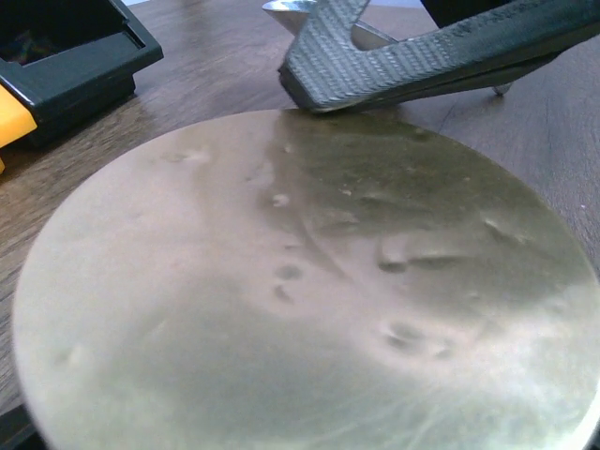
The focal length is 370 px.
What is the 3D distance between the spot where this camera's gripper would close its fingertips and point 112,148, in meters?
0.16

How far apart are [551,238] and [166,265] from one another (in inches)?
2.62

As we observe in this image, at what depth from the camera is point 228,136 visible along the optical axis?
82 mm

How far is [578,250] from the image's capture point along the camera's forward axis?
62mm

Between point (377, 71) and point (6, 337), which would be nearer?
point (377, 71)

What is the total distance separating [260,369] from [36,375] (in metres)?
0.03

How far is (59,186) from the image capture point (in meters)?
0.16

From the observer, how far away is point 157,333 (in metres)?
0.05

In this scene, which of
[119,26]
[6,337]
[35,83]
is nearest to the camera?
[6,337]

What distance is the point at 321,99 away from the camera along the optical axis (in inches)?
3.29

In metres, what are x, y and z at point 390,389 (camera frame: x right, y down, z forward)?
(0.011, 0.021, 0.047)

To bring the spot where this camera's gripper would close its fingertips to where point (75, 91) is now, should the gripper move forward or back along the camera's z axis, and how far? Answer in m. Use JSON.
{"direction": "forward", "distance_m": 0.109}

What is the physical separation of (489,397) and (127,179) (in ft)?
0.24

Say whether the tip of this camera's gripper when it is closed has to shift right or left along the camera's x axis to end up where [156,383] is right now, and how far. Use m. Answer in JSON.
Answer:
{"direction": "left", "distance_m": 0.020}

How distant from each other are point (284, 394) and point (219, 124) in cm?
6.2

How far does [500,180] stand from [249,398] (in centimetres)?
6.2

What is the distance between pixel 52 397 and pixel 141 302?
16mm

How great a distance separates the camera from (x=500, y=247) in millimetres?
63

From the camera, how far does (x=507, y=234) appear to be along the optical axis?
6.5 cm

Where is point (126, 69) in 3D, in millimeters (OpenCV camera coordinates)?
(-118, -105, 241)

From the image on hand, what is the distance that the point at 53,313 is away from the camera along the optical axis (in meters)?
0.05

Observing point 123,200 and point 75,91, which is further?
point 75,91

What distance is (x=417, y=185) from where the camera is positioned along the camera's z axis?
0.07 metres

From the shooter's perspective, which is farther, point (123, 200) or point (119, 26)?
point (119, 26)

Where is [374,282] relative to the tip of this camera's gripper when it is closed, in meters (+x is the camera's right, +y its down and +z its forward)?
(0.011, -0.026, -0.037)

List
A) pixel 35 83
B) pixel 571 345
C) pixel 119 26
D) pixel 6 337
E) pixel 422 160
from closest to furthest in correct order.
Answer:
pixel 571 345 → pixel 422 160 → pixel 6 337 → pixel 35 83 → pixel 119 26

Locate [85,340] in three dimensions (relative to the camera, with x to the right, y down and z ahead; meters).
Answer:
(-0.031, 0.016, 0.051)
